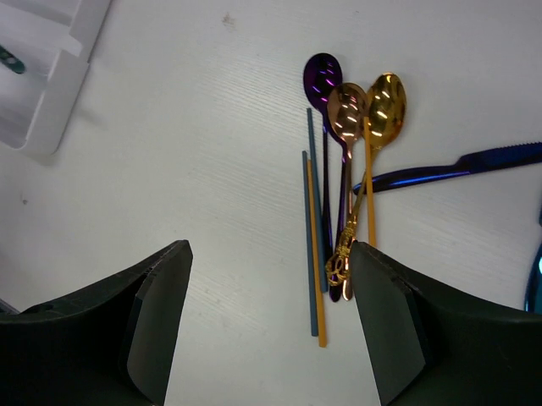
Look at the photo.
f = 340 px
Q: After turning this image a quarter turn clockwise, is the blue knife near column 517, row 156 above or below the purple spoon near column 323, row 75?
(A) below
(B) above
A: (A) below
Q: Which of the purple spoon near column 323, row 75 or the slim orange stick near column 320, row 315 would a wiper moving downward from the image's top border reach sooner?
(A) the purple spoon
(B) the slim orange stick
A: (A) the purple spoon
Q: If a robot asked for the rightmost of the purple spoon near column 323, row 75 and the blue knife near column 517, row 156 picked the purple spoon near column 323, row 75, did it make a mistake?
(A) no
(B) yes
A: (B) yes
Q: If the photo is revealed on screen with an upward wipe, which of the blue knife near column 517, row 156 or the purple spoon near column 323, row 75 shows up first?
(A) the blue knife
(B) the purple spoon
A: (A) the blue knife
